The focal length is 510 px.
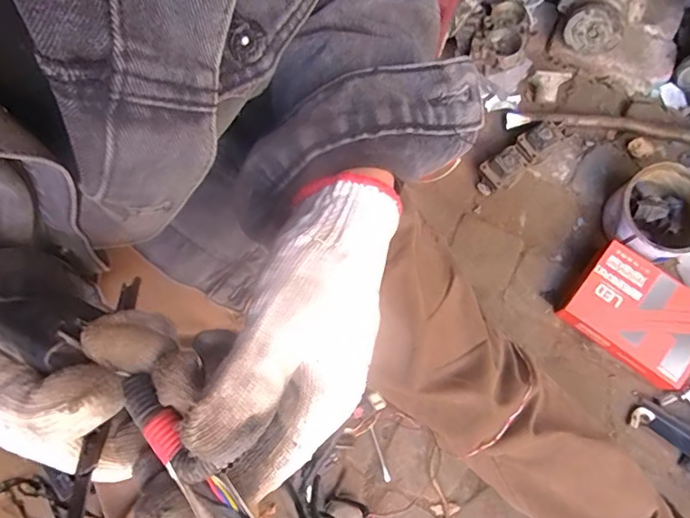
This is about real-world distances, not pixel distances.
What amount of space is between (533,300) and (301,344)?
0.785m

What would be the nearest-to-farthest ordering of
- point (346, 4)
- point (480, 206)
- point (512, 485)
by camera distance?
point (346, 4)
point (512, 485)
point (480, 206)

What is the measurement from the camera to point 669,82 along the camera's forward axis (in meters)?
0.987

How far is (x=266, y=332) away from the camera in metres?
0.192

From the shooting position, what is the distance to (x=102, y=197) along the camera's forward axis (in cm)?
20.2

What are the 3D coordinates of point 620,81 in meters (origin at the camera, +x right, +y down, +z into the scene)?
(0.525, -0.337, 0.978)

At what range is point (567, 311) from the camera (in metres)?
0.862

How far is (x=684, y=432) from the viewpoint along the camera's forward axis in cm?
81.2

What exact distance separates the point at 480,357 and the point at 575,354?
38.3 cm

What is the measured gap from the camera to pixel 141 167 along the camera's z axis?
19.3 centimetres

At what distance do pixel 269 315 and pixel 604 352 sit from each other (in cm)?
83.8

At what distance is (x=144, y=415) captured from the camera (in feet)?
0.671

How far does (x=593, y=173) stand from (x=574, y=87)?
180 millimetres

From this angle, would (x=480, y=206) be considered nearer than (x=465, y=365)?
No

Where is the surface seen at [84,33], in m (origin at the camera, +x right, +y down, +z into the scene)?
(-0.080, -0.069, 0.157)

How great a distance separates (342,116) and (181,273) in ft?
0.763

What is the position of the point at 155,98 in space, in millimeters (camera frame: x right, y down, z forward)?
(-65, -55, 176)

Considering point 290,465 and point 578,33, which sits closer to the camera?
point 290,465

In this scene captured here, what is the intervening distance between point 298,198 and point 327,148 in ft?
0.100

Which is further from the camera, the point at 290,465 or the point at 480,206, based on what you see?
the point at 480,206

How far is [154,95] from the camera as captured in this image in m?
0.175

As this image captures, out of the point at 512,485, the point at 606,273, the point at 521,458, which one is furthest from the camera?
the point at 606,273

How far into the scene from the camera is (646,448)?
2.715 ft
